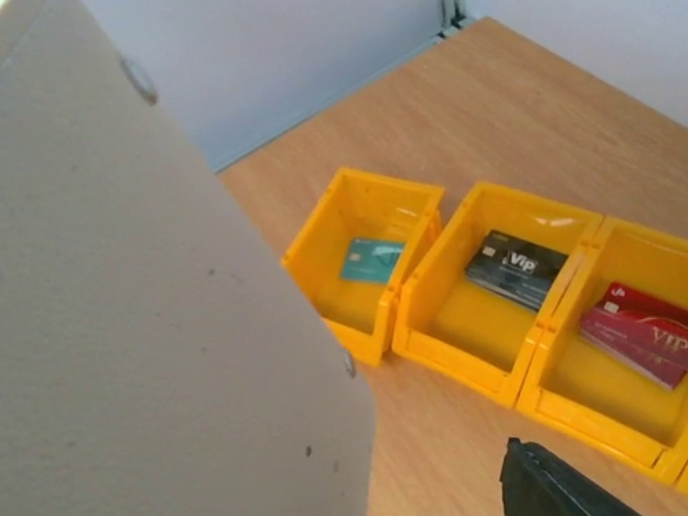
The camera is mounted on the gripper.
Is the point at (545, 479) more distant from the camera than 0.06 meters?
Yep.
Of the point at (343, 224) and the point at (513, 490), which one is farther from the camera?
The point at (343, 224).
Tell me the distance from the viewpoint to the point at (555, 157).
0.622 meters.
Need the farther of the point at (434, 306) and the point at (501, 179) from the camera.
The point at (501, 179).
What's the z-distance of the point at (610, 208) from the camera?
0.566 meters.
